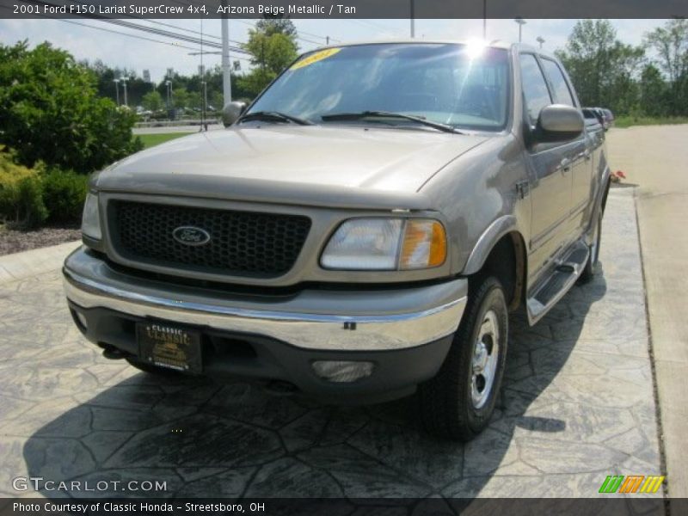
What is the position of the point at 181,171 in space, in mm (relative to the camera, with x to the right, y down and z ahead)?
(-660, -352, 2783)

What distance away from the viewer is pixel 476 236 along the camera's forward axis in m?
2.76

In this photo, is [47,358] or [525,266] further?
[47,358]

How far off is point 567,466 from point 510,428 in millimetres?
377

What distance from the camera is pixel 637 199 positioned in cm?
1100

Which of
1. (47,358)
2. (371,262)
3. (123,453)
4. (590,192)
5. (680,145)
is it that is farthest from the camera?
(680,145)

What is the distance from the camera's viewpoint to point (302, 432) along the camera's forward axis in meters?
3.27

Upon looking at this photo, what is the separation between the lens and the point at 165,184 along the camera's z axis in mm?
2746

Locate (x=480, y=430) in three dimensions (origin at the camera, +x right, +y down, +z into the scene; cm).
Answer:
(63, 79, 314)

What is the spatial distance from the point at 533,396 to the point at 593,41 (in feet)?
227

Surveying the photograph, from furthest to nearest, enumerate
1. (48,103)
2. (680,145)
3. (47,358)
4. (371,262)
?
(680,145) → (48,103) → (47,358) → (371,262)

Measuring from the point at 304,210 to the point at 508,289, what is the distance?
1433 mm

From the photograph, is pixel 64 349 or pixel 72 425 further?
pixel 64 349

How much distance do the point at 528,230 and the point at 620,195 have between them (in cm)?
875

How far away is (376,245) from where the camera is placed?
251cm

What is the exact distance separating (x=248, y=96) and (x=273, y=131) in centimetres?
5373

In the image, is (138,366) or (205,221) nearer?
(205,221)

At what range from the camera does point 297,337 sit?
2449mm

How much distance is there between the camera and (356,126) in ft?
11.6

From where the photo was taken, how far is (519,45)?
4.19 meters

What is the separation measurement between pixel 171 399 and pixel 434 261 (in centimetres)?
180

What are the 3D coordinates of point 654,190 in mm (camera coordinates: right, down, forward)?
(5457, -1185, 12000)

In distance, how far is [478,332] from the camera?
2.91 meters
